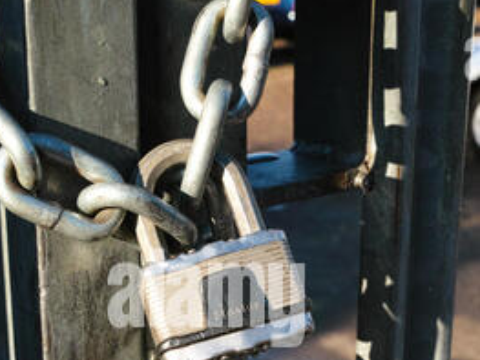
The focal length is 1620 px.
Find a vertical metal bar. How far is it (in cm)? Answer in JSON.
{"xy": [378, 322], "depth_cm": 81.3}
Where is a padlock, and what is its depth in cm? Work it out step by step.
Pixel: (219, 278)
Edges: (177, 141), (241, 353)
Apparent size = √((241 - 177)² + (353 - 141)²) = 221 px
True size ≈ 8.9 cm
Depth = focal length · true size / apparent size = 1620 · 8.9 / 221 = 65.2 cm
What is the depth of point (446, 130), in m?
0.834
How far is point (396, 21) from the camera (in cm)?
75.2
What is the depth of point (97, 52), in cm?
66.2
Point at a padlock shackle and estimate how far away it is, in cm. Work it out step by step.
Pixel: (219, 176)
Edges: (139, 183), (252, 192)
Apparent size = √((252 - 139)² + (192 - 183)²) = 113 px
True size ≈ 4.7 cm
Depth = focal length · true size / apparent size = 1620 · 4.7 / 113 = 67.4 cm
